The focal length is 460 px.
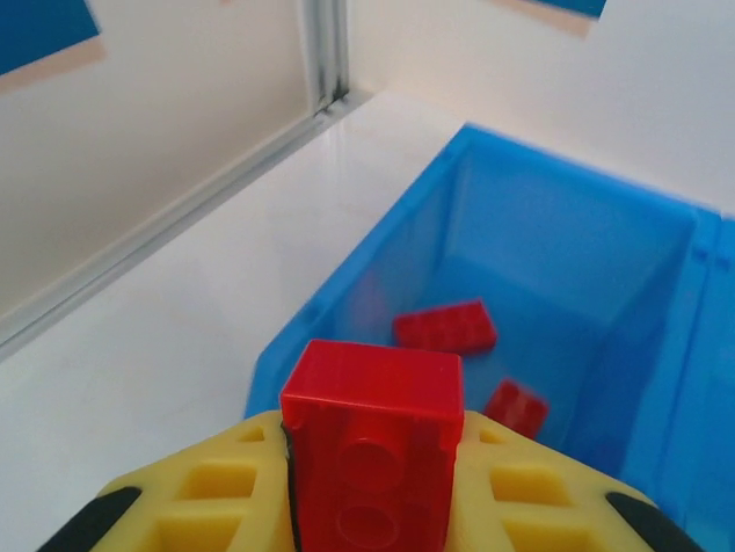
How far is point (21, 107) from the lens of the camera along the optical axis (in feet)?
1.045

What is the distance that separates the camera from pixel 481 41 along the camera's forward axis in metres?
0.422

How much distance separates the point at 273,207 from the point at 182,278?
0.334 feet

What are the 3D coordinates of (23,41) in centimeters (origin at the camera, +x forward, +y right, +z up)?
(30.0, -22.9, 15.7)

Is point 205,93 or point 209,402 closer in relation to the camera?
point 209,402

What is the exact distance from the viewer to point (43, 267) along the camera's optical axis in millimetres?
393

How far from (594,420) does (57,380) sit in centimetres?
33.2

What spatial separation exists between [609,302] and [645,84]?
18.7 centimetres

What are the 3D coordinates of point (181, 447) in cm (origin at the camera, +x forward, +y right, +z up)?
(27.5, -11.4, -10.5)

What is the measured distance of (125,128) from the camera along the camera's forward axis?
390mm

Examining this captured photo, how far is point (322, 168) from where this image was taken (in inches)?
17.24

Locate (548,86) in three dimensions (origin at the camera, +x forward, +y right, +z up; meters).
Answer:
(0.410, 0.164, 0.171)

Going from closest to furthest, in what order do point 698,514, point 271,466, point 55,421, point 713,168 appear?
point 271,466 → point 698,514 → point 55,421 → point 713,168

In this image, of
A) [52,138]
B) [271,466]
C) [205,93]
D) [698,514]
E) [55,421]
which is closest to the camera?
[271,466]

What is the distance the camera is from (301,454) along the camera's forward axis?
7.8cm

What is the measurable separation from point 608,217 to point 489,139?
85mm

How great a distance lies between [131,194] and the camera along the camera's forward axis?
42.8 centimetres

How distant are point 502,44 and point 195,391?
38.8 cm

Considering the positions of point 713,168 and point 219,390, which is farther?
point 713,168

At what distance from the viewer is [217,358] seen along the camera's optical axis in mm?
313

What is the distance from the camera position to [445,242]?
34.2 centimetres

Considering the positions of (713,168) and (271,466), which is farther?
(713,168)

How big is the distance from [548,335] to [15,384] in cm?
36.5
